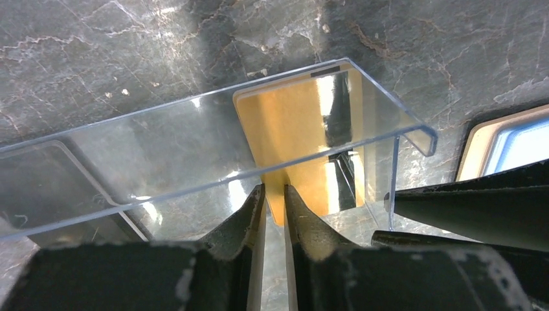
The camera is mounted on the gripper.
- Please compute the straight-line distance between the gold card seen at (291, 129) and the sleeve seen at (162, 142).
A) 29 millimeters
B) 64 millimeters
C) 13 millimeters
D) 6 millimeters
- B
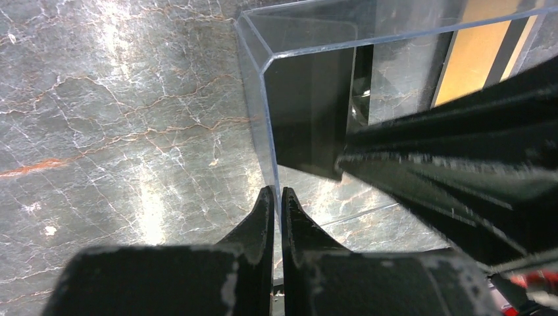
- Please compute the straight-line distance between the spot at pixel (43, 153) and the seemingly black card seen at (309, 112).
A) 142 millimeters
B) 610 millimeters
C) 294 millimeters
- A
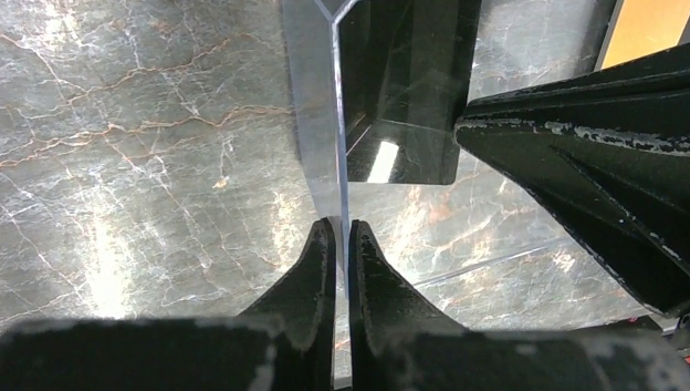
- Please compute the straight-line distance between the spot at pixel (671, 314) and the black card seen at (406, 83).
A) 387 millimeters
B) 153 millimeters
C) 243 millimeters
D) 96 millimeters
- D
